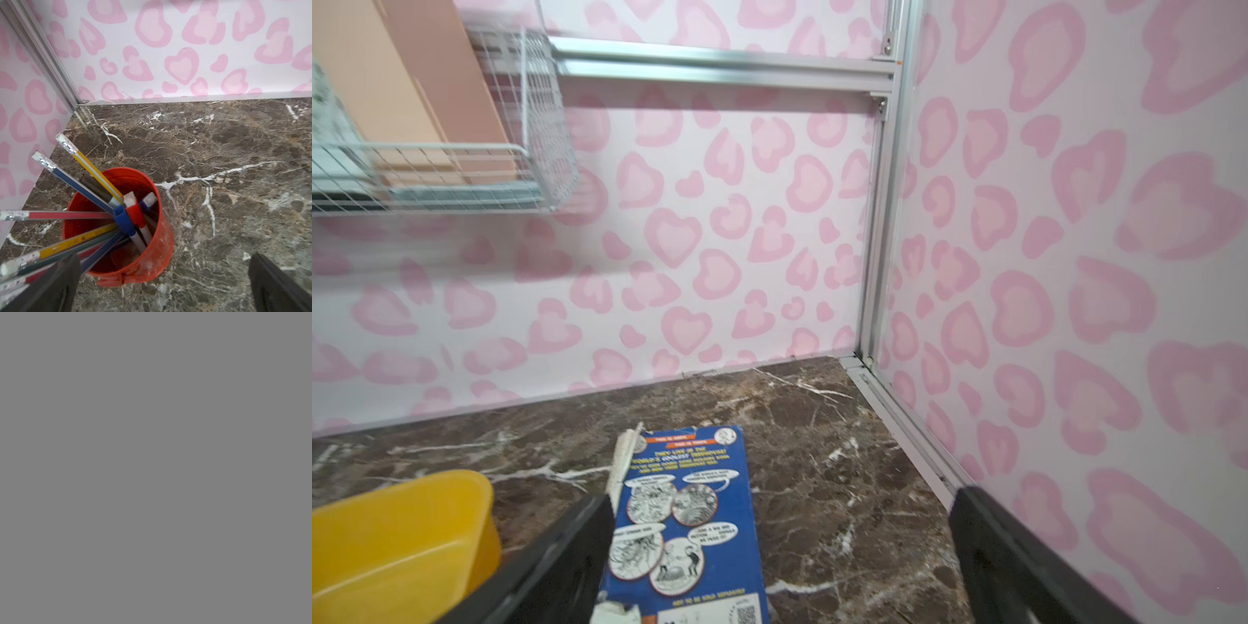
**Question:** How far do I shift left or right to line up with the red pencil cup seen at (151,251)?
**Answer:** left: 1.0 centimeters

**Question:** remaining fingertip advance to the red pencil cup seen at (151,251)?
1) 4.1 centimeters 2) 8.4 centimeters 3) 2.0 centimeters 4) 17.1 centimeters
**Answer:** 1

